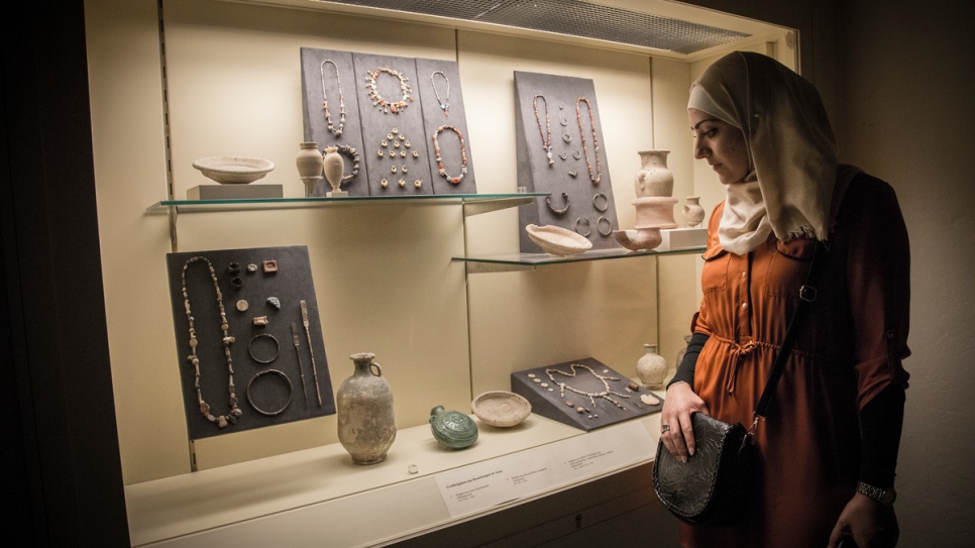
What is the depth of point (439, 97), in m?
2.58
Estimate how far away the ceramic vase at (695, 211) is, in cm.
297.1
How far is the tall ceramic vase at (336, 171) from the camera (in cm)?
217.8
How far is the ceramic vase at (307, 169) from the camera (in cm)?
212.5
